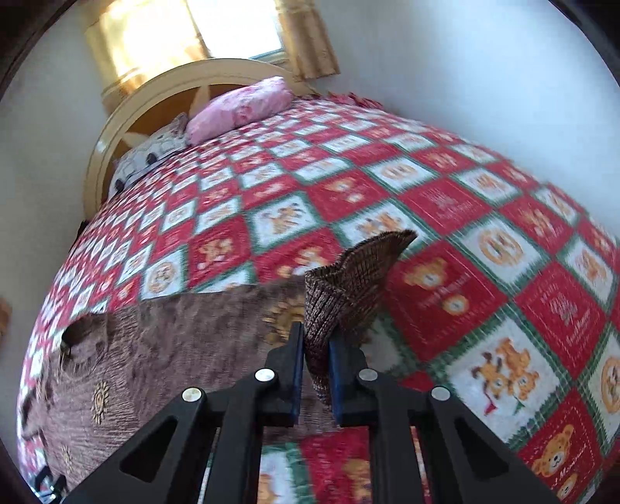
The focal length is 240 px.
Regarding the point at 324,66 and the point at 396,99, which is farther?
the point at 396,99

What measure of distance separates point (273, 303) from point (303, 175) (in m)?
0.25

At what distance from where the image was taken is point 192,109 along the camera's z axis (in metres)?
1.11

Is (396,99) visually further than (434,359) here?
Yes

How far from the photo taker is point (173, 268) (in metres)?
0.29

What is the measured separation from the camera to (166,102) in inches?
39.56

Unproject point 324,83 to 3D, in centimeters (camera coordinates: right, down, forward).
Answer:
(8.4, -126.7, 128.5)

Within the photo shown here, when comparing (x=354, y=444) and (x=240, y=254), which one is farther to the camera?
(x=240, y=254)

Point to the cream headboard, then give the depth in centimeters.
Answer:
(163, 89), 93.9 centimeters

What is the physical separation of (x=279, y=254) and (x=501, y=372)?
240mm

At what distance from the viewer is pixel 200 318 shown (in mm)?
217

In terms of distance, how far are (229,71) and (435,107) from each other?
1332mm

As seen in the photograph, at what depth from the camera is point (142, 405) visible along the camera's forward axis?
0.15 meters

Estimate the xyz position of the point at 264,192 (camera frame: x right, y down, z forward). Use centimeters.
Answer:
(-7.9, -12.2, 37.3)

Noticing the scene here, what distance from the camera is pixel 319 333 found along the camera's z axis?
107 millimetres

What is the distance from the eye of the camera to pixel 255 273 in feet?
0.81

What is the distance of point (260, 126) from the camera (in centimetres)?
80.4

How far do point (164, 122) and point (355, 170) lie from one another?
146.0cm
